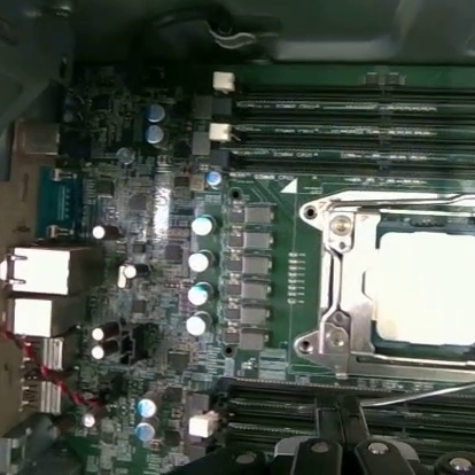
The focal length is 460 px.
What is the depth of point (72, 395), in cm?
18.9
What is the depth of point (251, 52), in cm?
18.7
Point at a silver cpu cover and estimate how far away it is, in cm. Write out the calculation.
Position in the image: (428, 273)
Endpoints: (424, 379), (429, 193)
Span in the image = √((429 - 424)² + (379 - 193)²) = 186 px
Real span ≈ 7.7 cm
Distance from the camera = focal length · real span / span in the image = 460 · 7.7 / 186 = 19.0 cm
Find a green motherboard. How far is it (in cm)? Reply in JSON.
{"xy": [146, 185], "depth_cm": 19.3}
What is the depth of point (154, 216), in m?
0.192
